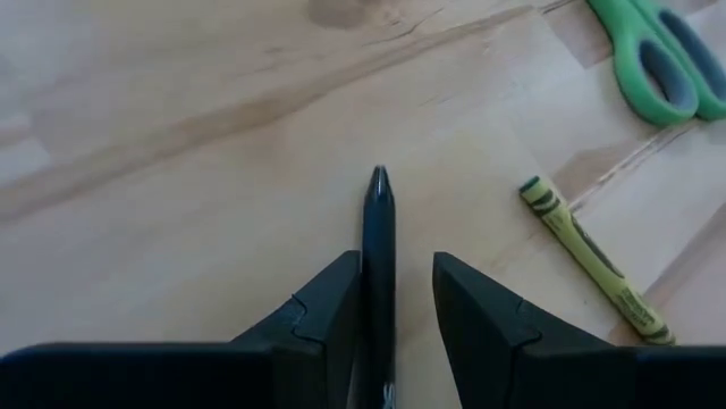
sideways + vertical offset from gripper axis to the green crayon
In meters, please. Just the number. Use signs: + is right and down.

(0.057, -0.011)

sideways + vertical offset from gripper axis to the black pen
In meters, please. Just the number. Use signs: + is right and down.

(-0.006, -0.018)

sideways + vertical offset from gripper axis to the green-handled scissors
In meters, please. Just the number. Use signs: + is right and down.

(0.141, -0.067)

How far in front of the end effector tip, along its axis, is the black pen, in meters? Just the number.

0.008

What is the distance between the camera and the green-handled scissors, in meters? Just the number.

0.186

What advance is still needed to bring the fingertips level with the green crayon, in meters? Just the number.

0.030

